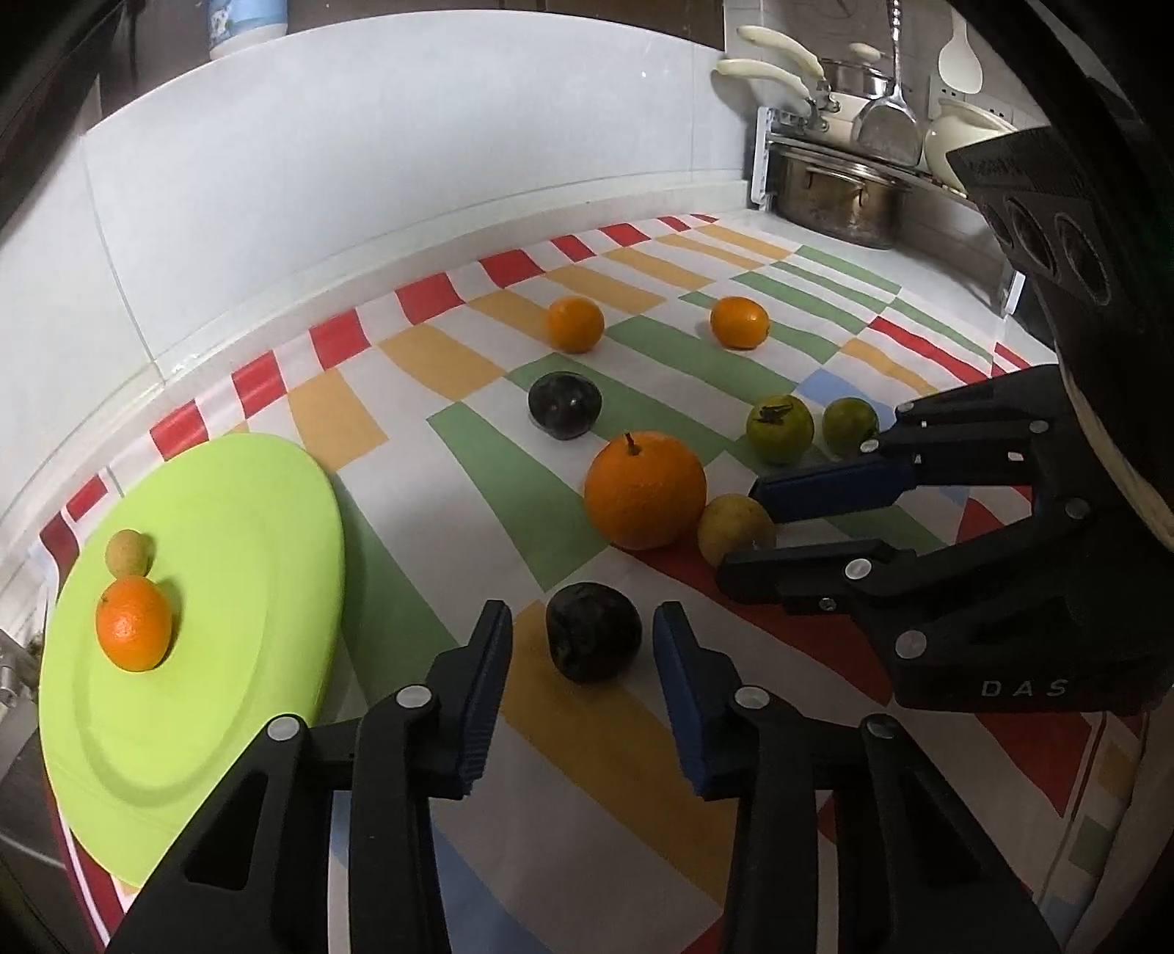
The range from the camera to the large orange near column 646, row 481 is 133 millimeters.
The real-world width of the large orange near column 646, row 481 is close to 39 millimeters.
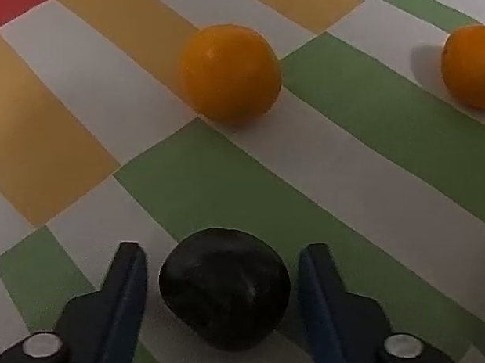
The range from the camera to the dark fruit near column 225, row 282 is 103 millimeters.
